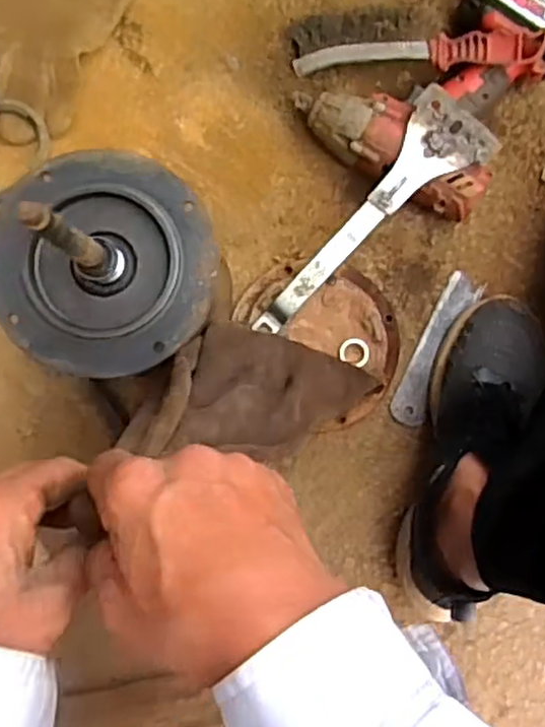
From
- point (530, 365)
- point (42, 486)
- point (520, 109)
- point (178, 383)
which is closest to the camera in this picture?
point (42, 486)

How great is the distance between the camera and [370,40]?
2.144 ft

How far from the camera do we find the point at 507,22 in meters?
0.624

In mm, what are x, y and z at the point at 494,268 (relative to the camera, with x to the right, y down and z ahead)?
(211, -90, 686)

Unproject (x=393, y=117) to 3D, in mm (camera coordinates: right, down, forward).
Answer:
(106, -216, 630)

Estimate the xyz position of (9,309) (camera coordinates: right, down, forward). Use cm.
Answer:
(-17.0, -3.6, 48.5)

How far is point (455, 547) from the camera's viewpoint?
56.4 centimetres

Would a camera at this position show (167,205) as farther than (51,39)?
No

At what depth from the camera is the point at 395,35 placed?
64.5 centimetres

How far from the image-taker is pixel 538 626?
675mm

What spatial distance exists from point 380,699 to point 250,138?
1.784ft

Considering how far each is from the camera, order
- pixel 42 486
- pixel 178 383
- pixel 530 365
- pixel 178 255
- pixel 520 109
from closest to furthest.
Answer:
pixel 42 486 < pixel 178 255 < pixel 178 383 < pixel 530 365 < pixel 520 109

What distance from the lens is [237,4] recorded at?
0.692 metres

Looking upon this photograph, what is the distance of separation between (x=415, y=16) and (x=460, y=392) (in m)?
0.335

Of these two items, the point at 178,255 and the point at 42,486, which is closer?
the point at 42,486

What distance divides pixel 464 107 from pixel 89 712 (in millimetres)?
635

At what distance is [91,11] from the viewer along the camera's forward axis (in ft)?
2.190

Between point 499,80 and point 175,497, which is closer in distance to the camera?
point 175,497

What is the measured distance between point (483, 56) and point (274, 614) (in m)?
0.541

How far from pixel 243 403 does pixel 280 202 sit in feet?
0.703

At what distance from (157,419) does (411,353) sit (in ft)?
0.892

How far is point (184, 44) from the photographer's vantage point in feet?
2.257

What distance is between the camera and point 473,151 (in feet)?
2.030
